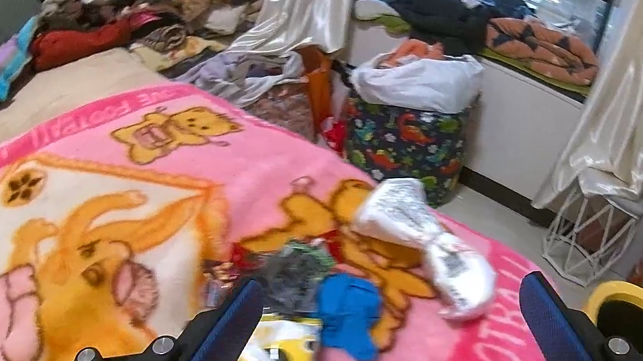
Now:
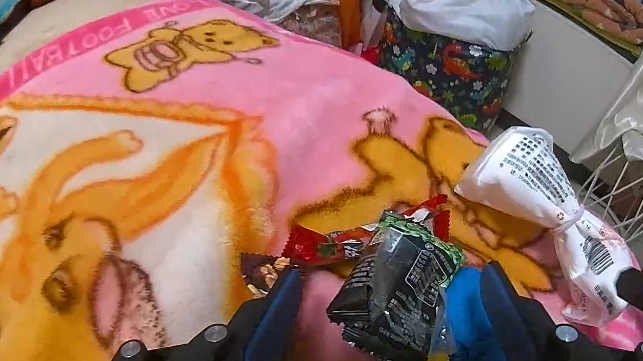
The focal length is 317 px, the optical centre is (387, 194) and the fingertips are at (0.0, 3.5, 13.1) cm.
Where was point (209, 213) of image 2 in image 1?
[188, 239]
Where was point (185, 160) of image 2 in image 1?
[175, 210]
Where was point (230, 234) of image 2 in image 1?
[199, 250]
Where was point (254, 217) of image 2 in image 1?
[213, 241]
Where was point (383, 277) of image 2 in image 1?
[274, 267]
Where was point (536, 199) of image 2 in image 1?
[399, 228]
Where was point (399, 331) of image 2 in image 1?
[279, 295]
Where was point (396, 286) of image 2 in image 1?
[280, 272]
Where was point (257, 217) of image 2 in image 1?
[215, 241]
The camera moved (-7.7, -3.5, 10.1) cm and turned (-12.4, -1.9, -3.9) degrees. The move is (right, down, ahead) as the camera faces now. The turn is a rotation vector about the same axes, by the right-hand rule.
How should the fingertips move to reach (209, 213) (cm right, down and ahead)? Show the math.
In image 1: (188, 239)
Lens distortion: too large to triangulate
Estimated depth ≈ 14.2 cm
Right of the camera ≈ -9.0 cm
Down from the camera ≈ 1.0 cm
From the fingertips = (right, down, depth) − fingertips = (-9.0, 1.0, 14.2) − (0.0, 3.5, 13.1) = (-9.0, -2.5, 1.1) cm
Between the fingers? no
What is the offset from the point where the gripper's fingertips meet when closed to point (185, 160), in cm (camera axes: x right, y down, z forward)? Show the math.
In image 1: (175, 210)
Lens distortion: too large to triangulate
Estimated depth ≈ 18.3 cm
Right of the camera ≈ -13.7 cm
Down from the camera ≈ -2.3 cm
From the fingertips = (right, down, depth) − fingertips = (-13.7, -2.3, 18.3) − (0.0, 3.5, 13.1) = (-13.7, -5.8, 5.2) cm
Between the fingers? no
